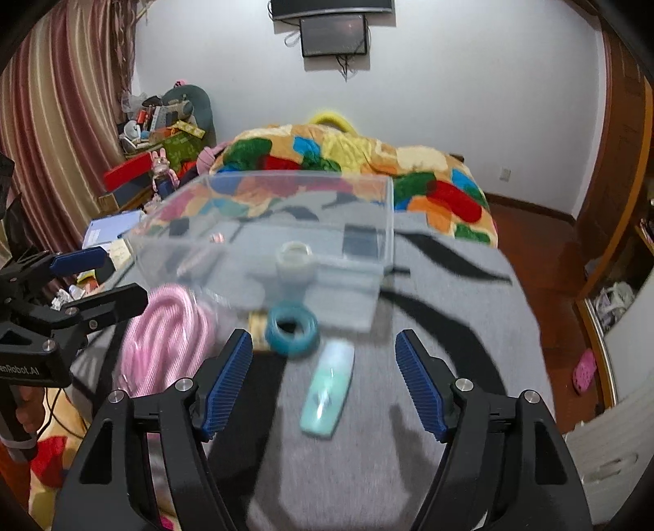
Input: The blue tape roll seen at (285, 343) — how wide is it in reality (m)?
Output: 0.039 metres.
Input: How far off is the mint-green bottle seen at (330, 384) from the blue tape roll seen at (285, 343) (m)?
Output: 0.044 metres.
